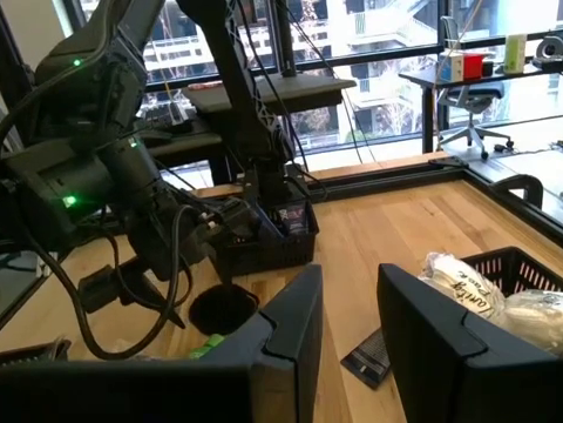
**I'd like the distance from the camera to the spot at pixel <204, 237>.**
Roughly 37.8 centimeters.

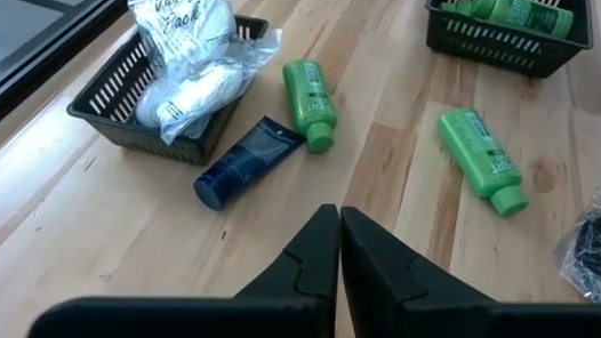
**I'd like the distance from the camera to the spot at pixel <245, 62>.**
Roughly 28.9 centimeters.

